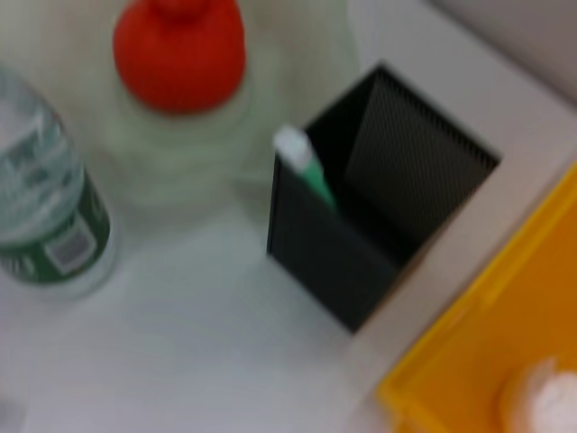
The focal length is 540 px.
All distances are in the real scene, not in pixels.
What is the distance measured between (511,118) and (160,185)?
24.8 cm

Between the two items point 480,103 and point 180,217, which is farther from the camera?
point 480,103

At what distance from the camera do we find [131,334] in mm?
306

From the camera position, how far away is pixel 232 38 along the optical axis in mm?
341

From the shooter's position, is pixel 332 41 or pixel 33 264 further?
pixel 332 41

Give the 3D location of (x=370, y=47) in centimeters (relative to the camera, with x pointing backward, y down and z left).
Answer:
(-40.7, -12.7, -5.6)

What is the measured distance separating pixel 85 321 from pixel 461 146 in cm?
22.0

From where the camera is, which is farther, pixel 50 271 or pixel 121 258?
pixel 121 258

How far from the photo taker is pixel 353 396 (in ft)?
0.993

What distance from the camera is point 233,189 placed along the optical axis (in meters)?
0.349

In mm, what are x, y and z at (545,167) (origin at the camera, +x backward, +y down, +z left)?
(-375, -35, -171)

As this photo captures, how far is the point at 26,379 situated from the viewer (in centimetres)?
29.2

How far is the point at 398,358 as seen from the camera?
31.3 cm

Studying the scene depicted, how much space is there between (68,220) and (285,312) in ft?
0.428

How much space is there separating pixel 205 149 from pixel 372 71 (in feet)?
0.461

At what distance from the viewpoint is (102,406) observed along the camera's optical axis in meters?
0.289

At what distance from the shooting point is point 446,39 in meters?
0.415
